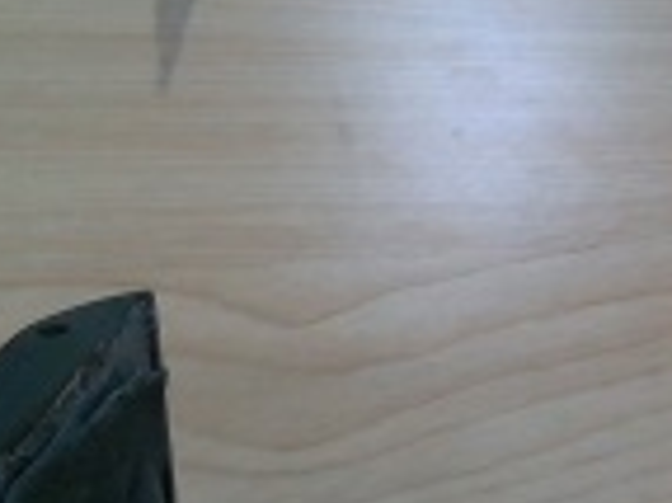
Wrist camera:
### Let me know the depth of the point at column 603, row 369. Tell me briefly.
Depth: 16.5 cm.

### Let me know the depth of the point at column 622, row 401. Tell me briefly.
Depth: 16.0 cm.

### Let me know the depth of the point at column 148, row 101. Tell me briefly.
Depth: 21.2 cm.

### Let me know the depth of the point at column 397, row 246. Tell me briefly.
Depth: 18.4 cm.

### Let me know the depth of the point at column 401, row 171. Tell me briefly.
Depth: 19.9 cm.

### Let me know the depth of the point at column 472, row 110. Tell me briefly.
Depth: 21.5 cm.

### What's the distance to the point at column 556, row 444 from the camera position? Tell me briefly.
Somewhere near 15.4 cm.

